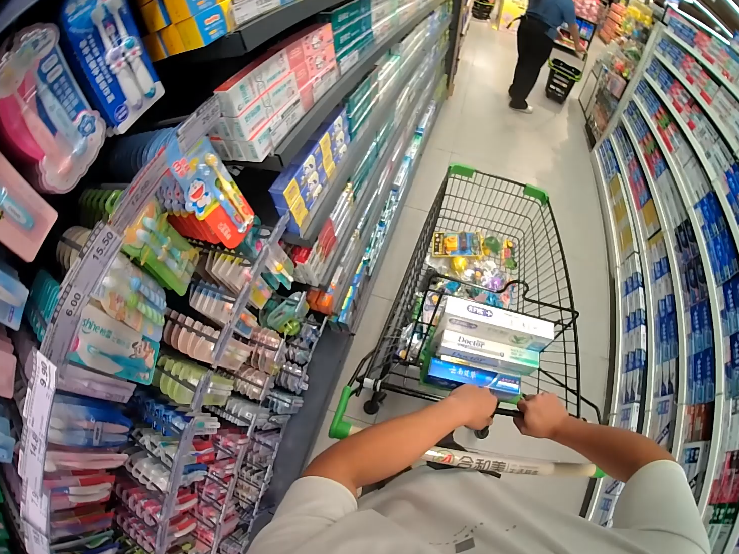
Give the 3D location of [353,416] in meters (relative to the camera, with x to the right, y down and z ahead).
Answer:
(-0.072, 0.601, 1.234)

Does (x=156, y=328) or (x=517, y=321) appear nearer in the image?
(x=156, y=328)

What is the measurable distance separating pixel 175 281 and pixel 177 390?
0.202 metres

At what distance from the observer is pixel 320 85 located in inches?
20.11

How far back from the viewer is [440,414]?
0.422m

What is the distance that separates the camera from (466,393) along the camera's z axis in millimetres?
460

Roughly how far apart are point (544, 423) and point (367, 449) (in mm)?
325

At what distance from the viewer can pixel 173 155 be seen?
1.018ft

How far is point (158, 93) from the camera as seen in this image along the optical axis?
255 mm

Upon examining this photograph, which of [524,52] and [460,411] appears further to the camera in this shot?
[524,52]

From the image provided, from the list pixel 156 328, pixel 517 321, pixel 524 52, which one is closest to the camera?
pixel 156 328

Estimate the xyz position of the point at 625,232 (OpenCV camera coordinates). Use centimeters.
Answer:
(155.7, -29.4, 138.2)

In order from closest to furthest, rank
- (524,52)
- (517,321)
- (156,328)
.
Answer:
(156,328) < (517,321) < (524,52)

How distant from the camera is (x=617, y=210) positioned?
4.938ft

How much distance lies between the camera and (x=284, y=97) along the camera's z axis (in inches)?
17.13

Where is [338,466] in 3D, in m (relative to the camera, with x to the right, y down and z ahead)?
(-0.042, 0.241, 0.337)

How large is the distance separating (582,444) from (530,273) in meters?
0.679

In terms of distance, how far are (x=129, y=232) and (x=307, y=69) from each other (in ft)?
1.335

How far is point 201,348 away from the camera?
0.504 meters

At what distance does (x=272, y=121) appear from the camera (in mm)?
429

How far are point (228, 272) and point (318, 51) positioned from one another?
1.532ft

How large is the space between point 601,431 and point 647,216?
5.387ft

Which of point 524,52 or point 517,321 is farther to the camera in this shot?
point 524,52
